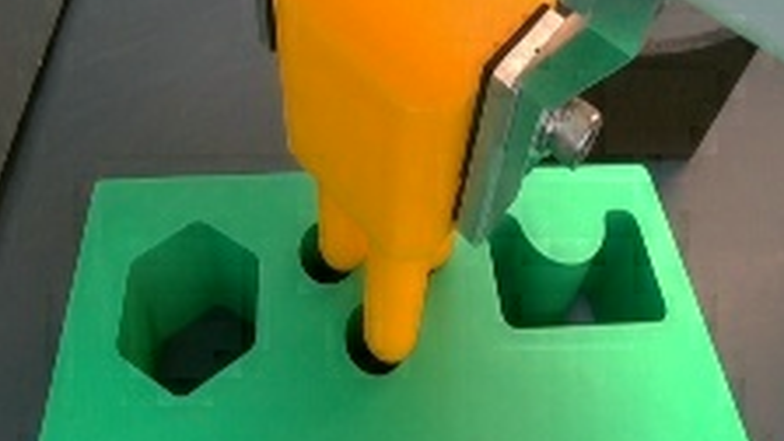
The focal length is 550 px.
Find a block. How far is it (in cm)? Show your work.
Location: (565, 418)
Endpoints: (47, 413), (736, 413)
Size in the image = 736 - 47 = 689 px
True size ≈ 22.9 cm
Depth = focal length × true size / size in the image = 550 × 22.9 / 689 = 18.3 cm
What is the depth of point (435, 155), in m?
0.116
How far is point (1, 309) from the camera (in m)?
0.248
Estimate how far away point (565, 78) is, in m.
0.099
